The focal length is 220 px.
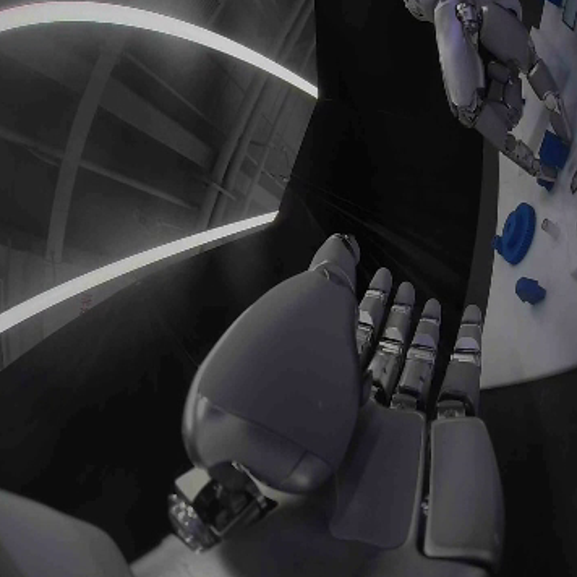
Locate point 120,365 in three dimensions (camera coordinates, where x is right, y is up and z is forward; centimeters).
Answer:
(-52.5, -20.3, 58.1)

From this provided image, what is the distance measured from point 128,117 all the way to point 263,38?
6.048 feet

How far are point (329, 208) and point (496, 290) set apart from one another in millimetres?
1191

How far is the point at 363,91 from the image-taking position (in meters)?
1.134

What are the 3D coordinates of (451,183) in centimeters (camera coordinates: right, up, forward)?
(81.1, 40.5, 86.8)

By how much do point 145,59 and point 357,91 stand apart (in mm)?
1870

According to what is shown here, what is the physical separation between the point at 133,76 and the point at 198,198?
4.358 feet

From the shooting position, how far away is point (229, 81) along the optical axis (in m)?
2.141

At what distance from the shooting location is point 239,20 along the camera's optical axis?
67.40 inches

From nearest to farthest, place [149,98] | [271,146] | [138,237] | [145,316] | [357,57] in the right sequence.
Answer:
[145,316] → [357,57] → [149,98] → [138,237] → [271,146]

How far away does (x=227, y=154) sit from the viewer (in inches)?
93.62

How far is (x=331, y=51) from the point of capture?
109.1 cm

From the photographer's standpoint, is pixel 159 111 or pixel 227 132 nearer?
pixel 159 111

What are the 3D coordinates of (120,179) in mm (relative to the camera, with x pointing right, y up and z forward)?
(-1559, 745, 1619)

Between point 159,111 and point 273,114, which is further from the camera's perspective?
point 273,114

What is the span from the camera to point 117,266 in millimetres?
1147

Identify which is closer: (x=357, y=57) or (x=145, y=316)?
(x=145, y=316)

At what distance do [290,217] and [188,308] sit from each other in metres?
0.783

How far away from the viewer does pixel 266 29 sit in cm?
202.6

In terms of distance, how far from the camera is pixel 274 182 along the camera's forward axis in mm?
3320

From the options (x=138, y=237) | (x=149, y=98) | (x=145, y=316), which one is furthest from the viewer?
(x=138, y=237)

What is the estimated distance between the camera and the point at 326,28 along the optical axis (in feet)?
3.241

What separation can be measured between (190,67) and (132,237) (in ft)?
5.048
